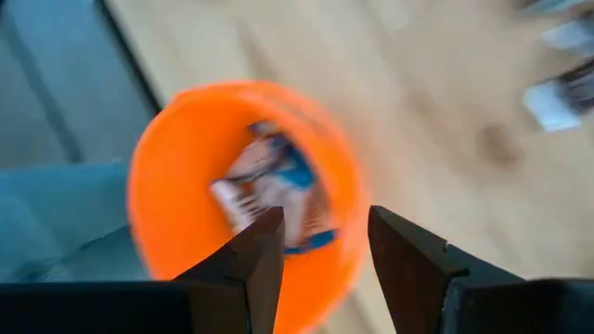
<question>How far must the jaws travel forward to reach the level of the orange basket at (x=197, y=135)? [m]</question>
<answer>Approximately 0.103 metres.</answer>
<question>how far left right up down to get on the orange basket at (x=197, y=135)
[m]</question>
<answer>Left by 0.082 metres, up by 0.004 metres.</answer>
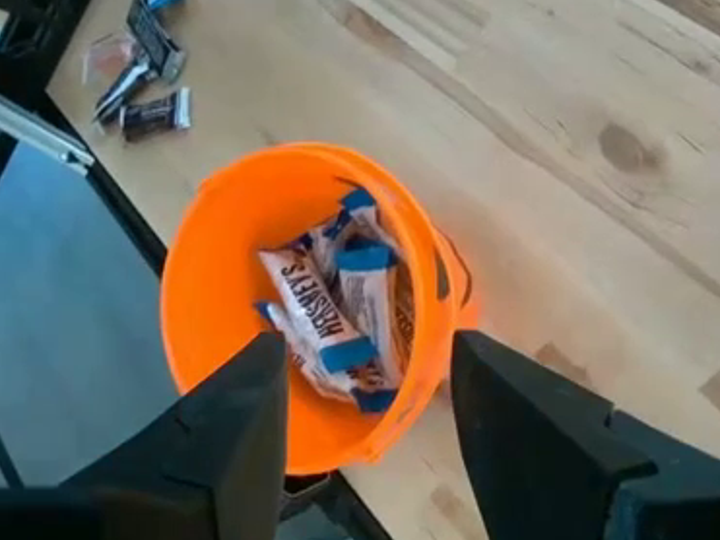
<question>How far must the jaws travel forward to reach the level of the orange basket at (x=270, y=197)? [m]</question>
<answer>Approximately 0.227 metres.</answer>
